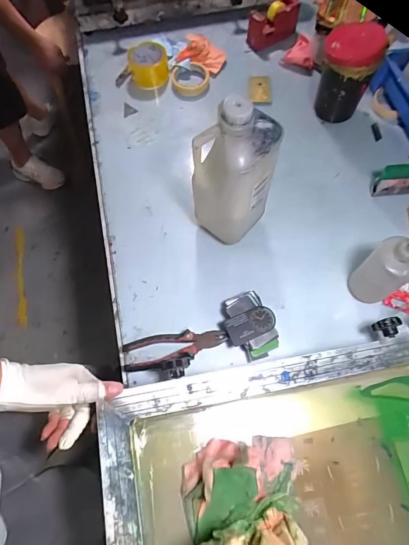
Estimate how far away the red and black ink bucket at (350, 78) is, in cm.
75.3
